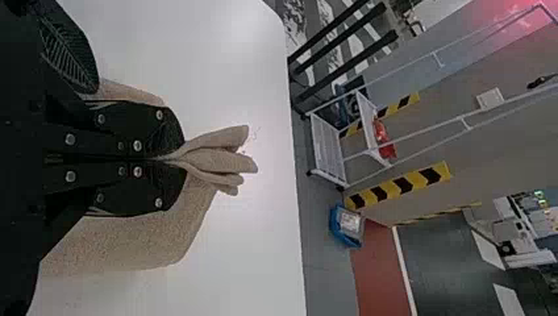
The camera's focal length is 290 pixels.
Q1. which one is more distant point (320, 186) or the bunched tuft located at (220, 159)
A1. Point (320, 186) is further.

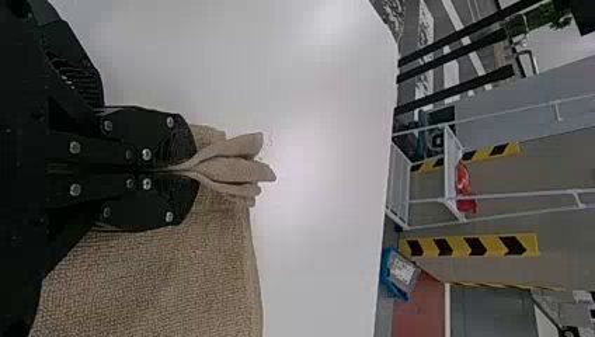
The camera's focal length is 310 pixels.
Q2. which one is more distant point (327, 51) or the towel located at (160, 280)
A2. Point (327, 51) is further.

